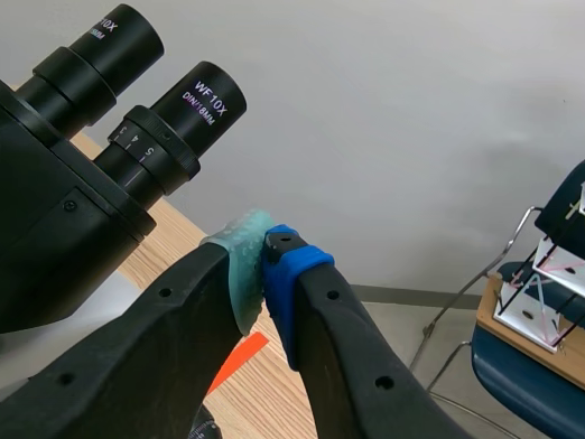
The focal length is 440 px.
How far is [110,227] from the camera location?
157mm

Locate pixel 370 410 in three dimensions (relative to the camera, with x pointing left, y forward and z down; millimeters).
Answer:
(-11, 59, 26)

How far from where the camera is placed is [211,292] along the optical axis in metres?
0.098

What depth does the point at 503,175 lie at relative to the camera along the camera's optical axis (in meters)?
1.187

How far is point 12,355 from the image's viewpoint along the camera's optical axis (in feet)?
0.560

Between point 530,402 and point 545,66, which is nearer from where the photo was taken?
point 530,402

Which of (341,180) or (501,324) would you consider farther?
(341,180)

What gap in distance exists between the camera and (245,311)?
0.117 metres

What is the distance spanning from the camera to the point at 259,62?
98.3 cm

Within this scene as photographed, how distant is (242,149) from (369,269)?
592mm

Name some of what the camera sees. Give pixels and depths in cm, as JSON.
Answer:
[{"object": "blue chair", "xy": [566, 393], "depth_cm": 92.3}]

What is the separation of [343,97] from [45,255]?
97.7cm

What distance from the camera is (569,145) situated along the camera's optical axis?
111.9 cm

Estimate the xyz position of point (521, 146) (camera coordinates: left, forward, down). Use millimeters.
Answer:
(-598, 1128, -192)

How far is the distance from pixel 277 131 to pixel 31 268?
98.6cm

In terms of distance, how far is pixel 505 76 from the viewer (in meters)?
1.016

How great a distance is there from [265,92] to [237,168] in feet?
0.747
